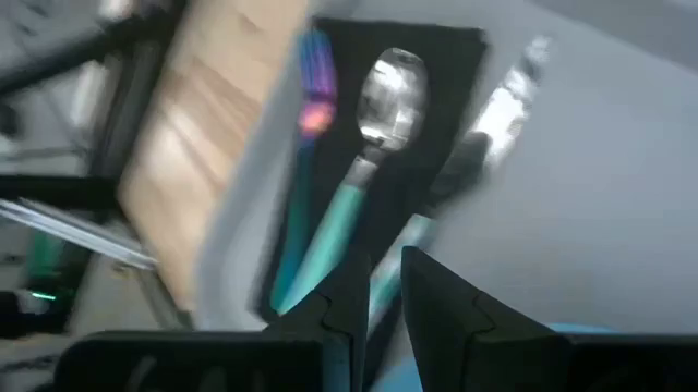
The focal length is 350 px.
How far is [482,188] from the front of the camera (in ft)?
0.65

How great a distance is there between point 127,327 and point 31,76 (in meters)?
0.29

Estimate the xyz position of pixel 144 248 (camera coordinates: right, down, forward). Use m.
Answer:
(-0.237, 0.058, 0.405)

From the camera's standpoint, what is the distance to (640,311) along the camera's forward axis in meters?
0.16

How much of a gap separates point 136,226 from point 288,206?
25.5cm

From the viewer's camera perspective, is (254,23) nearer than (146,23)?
Yes

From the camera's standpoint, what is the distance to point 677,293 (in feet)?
0.50

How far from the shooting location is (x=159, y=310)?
15.23 inches

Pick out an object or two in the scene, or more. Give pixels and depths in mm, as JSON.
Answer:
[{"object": "napkin", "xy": [438, 65], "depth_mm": 199}]

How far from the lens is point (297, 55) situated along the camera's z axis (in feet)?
0.80

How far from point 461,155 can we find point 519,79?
49mm

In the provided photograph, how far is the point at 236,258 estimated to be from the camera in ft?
0.98

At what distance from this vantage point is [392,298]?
21.5cm

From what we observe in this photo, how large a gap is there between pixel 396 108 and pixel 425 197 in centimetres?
5.7

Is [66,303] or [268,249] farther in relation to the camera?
[66,303]

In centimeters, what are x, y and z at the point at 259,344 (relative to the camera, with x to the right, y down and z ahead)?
(-0.9, 1.5, 3.5)

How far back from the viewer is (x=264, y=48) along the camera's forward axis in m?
0.29

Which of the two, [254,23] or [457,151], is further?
[254,23]
